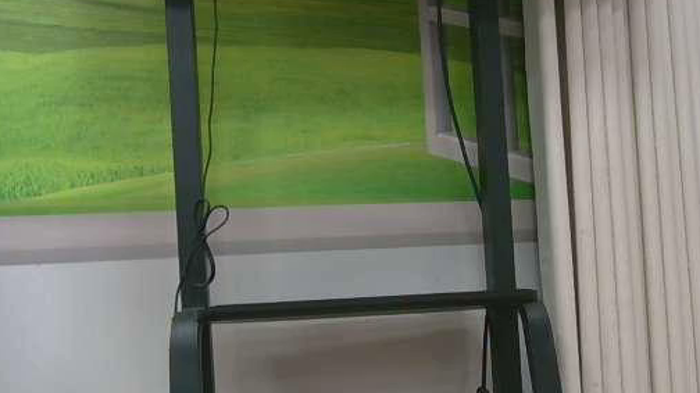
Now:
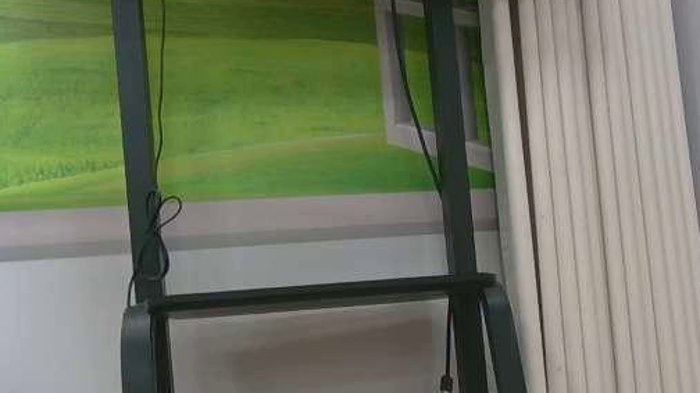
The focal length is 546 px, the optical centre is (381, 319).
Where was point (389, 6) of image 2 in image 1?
[434, 16]
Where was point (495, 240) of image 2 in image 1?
[533, 252]
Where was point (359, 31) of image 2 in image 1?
[403, 41]
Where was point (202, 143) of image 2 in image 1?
[247, 151]
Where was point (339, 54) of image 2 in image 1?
[383, 64]
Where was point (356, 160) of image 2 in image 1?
[397, 169]
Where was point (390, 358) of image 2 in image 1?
[426, 367]
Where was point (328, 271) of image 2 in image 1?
[367, 279]
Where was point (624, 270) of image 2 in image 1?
[664, 286]
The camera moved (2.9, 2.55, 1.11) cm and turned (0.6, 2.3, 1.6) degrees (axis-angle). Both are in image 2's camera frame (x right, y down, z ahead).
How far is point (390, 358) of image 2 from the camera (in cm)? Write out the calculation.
In image 1: (426, 367)
Lens distortion: small
With the camera's turn undone = (426, 367) rotated by (-0.6, -2.3, -1.6) degrees = (405, 372)
Disparity in x = 405 − 390 = 15 px
Pixels from centre = 405 − 381 = 24 px
Depth = (focal length × move right − pixels from centre × move ahead) / disparity = (546 × 2.9 − 24 × 1.11) / 15 = (1583.4 − 26.64) / 15 = 1556.76 / 15 = 103.8 cm
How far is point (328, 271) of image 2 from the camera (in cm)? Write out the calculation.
In image 1: (367, 279)
Lens distortion: small
With the camera's turn undone = (367, 279) rotated by (-0.6, -2.3, -1.6) degrees = (344, 285)
Disparity in x = 344 − 328 = 16 px
Pixels from centre = 344 − 381 = -37 px
Depth = (focal length × move right − pixels from centre × move ahead) / disparity = (546 × 2.9 − (-37) × 1.11) / 16 = (1583.4 − (-41.07)) / 16 = 1624.47 / 16 = 101.5 cm
